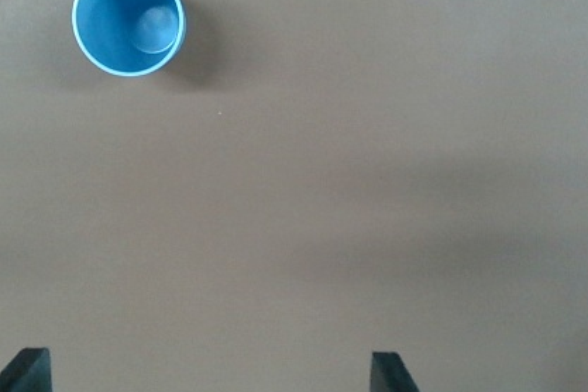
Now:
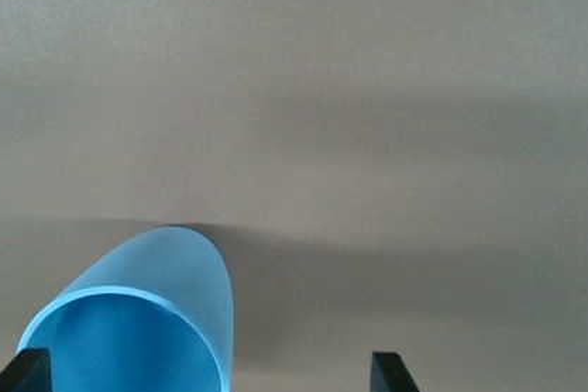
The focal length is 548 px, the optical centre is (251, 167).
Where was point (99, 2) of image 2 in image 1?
out of view
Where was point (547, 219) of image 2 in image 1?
out of view
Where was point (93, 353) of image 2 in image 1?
[104, 42]
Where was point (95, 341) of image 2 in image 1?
[105, 38]
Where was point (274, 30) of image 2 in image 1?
out of view
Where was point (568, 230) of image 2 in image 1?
out of view
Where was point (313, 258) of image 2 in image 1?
[230, 12]
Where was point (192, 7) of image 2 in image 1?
out of view
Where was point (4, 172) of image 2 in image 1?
out of view
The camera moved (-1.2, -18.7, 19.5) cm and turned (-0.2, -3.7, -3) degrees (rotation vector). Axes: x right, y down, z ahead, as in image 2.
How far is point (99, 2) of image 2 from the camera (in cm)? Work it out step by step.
Match in image 1: out of view, so can't triangulate
Depth ≈ 26.5 cm
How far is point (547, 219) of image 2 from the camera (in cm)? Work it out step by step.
Match in image 1: out of view, so can't triangulate
Depth ≈ 27.5 cm
